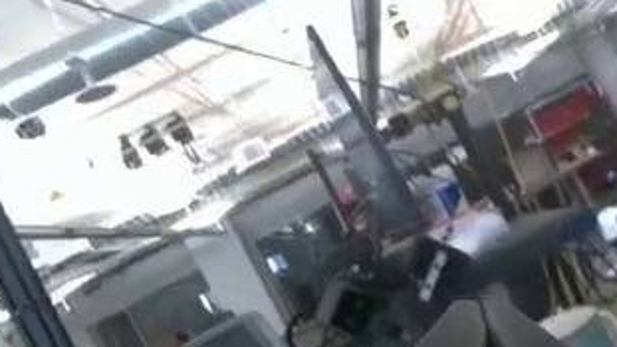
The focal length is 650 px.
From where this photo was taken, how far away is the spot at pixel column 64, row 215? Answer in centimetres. 446.0
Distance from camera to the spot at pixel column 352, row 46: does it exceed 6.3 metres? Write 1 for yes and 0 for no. 0
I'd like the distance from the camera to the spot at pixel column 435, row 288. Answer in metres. 0.593
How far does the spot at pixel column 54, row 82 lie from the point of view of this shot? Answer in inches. 148.4
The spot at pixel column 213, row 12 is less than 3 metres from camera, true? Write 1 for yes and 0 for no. 0
